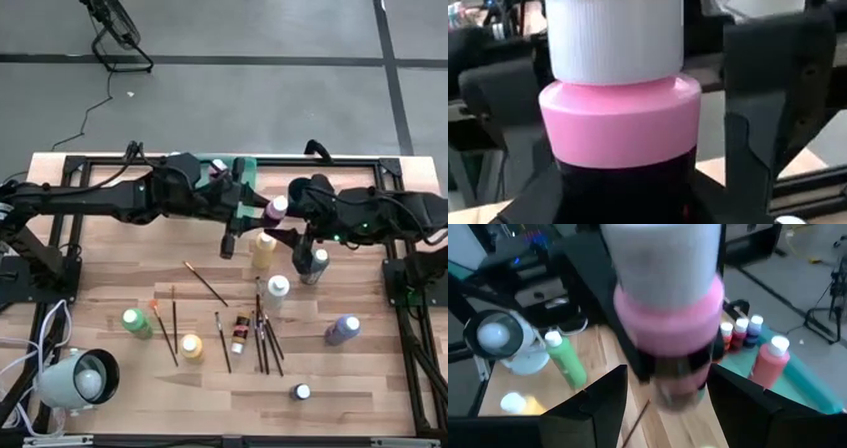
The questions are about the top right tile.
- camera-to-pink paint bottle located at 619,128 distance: 7.5 cm
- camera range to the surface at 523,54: 14.7 cm
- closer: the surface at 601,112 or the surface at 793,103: the surface at 601,112
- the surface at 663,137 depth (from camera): 7.9 cm
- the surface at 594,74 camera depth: 7.4 cm
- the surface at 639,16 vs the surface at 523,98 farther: the surface at 523,98
